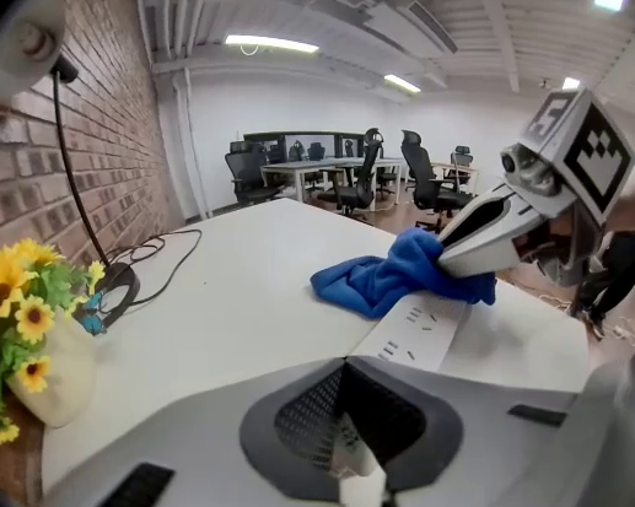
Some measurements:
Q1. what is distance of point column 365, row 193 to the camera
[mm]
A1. 1852 mm

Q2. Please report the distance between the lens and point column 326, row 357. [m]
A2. 0.144 m

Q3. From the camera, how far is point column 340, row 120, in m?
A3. 3.820 m

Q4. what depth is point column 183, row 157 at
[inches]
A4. 102.8 in

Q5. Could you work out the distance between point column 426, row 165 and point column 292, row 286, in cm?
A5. 217.6 cm

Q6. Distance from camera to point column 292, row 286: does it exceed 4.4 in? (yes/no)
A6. yes

